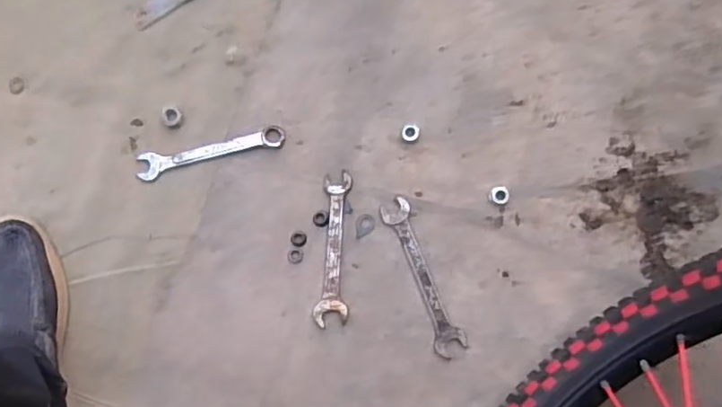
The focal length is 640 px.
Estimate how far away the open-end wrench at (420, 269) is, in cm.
61.6
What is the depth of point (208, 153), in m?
0.648
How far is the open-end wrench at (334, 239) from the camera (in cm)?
62.6
